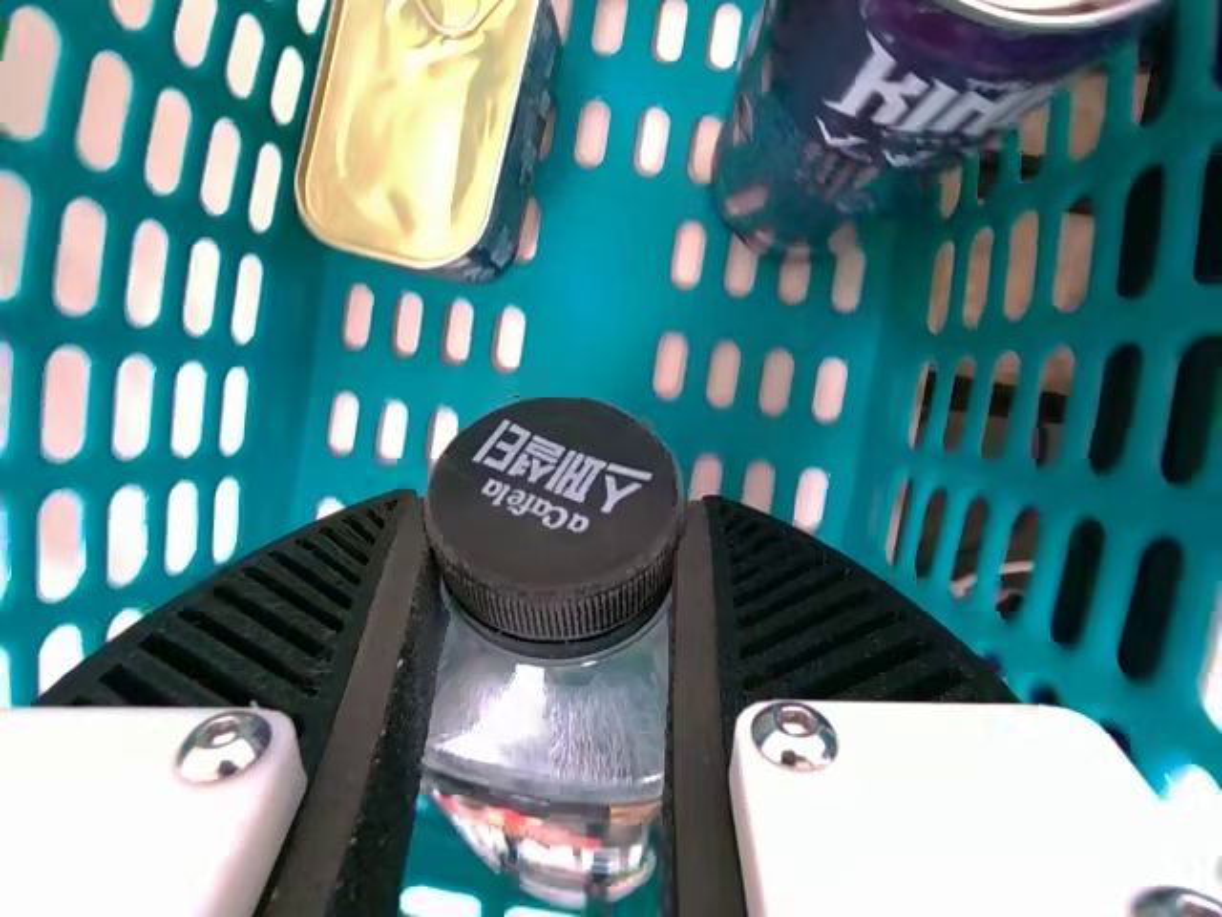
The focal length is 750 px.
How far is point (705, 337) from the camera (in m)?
0.252
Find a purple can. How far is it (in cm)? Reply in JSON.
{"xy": [863, 96], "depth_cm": 12.2}
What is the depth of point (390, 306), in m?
0.257
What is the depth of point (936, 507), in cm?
20.3
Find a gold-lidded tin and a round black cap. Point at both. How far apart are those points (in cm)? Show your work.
Gold-lidded tin: at (430, 104), depth ≈ 20.2 cm
Round black cap: at (554, 511), depth ≈ 10.8 cm
Difference in the image plane ≈ 11.1 cm
Depth difference = 20.2 - 10.8 = 9.4 cm
Distance = sqrt(difference in the image plane^2 + depth difference^2) = sqrt(11.1^2 + 9.4^2) = 14.5 cm
